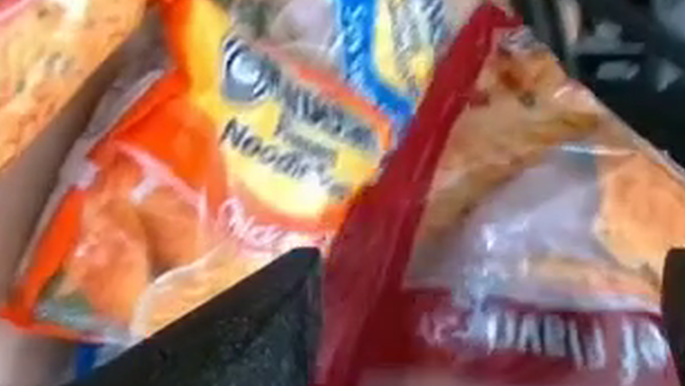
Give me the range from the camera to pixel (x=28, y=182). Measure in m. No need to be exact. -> 0.24 metres
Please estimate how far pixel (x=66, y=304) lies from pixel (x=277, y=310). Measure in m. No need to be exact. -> 0.15 metres
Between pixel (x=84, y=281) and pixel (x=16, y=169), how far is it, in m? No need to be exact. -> 0.05 metres
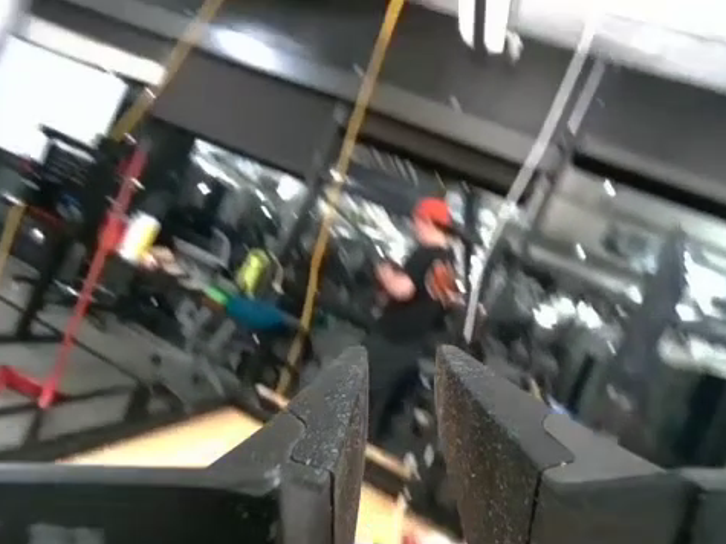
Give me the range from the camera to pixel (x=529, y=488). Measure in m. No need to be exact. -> 0.06 metres
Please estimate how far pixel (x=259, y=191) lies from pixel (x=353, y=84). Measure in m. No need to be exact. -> 1.03 metres
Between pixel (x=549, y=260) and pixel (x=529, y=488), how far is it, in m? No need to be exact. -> 3.34 metres
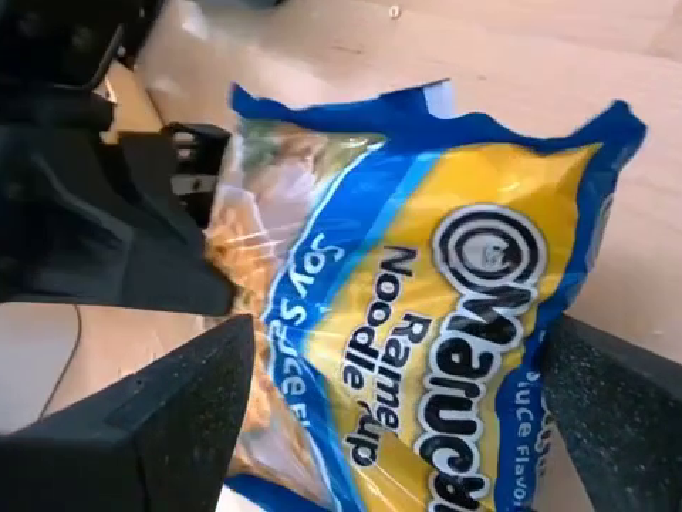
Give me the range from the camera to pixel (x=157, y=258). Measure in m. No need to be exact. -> 0.14 metres
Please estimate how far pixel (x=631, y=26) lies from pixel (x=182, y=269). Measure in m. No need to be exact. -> 0.16 metres
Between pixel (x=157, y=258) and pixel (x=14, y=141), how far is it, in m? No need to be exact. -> 0.05 metres
